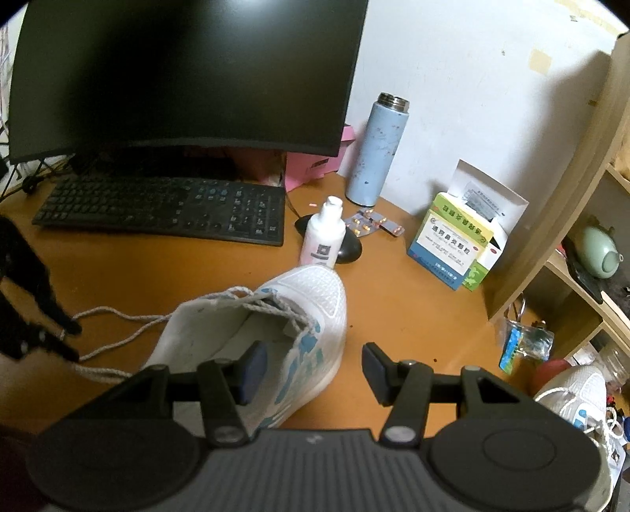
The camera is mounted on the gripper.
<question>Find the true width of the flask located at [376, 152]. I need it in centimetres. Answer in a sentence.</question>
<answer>The real-world width of the flask located at [376, 152] is close to 6.5 centimetres.</answer>
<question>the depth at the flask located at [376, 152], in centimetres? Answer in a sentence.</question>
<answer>The camera sees the flask located at [376, 152] at a depth of 46.2 centimetres.</answer>
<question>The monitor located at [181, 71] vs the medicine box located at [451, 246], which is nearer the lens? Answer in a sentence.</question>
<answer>Of the monitor located at [181, 71] and the medicine box located at [451, 246], the one in front from the camera's view is the monitor.</answer>
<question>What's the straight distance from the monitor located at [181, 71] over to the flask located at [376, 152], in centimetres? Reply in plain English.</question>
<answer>Straight-line distance, the monitor located at [181, 71] to the flask located at [376, 152]: 33.5 centimetres.</answer>
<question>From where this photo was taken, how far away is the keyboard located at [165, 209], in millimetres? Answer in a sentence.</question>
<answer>From the lens, the keyboard located at [165, 209] is about 385 millimetres away.</answer>
